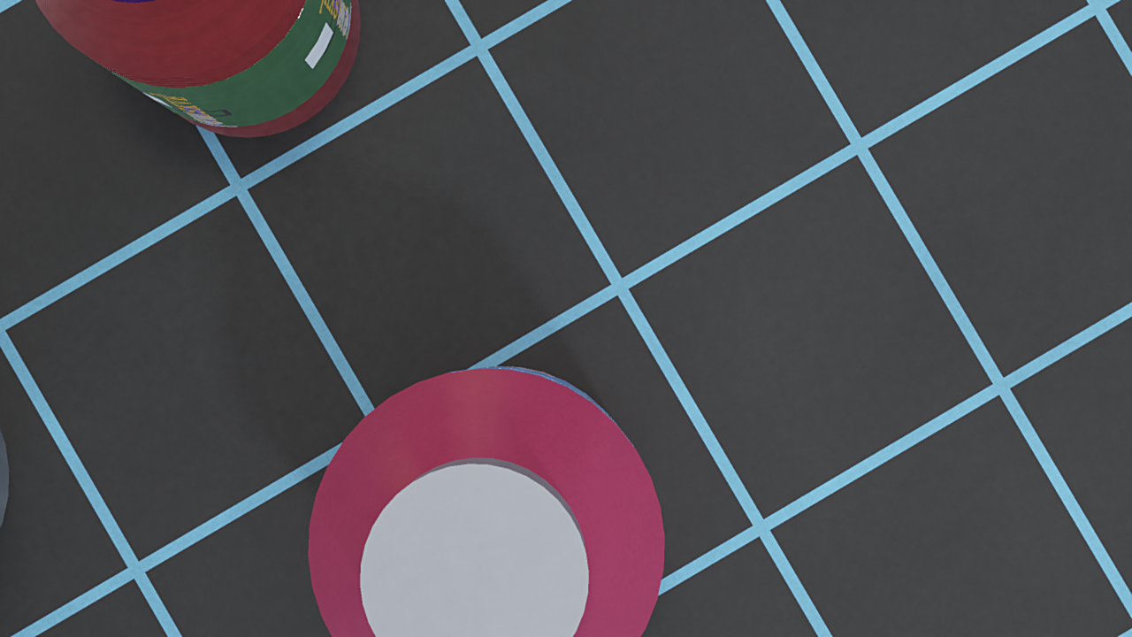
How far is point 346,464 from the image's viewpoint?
234 millimetres

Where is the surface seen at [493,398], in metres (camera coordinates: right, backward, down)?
(-0.011, -0.232, 0.012)

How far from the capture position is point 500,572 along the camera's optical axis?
0.670 ft

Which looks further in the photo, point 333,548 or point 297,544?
point 297,544

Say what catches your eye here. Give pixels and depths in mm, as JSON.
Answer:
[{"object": "bottle", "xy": [486, 516], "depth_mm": 204}]

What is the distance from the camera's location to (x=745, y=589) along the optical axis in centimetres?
31.5

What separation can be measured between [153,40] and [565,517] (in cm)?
10.1

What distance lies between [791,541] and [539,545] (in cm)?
12.3

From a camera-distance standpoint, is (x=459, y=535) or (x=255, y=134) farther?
(x=255, y=134)

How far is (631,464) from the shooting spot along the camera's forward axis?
0.24 meters

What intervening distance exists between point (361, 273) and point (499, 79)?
0.05 m

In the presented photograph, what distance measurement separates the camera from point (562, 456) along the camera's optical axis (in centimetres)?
22.5

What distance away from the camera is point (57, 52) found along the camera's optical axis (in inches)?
12.50

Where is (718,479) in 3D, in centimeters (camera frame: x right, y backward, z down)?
(3.1, -31.6, 3.3)

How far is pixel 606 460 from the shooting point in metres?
0.23

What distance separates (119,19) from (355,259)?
0.295 ft

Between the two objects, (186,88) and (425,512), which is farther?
(186,88)

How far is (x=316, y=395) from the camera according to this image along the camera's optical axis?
1.036 ft
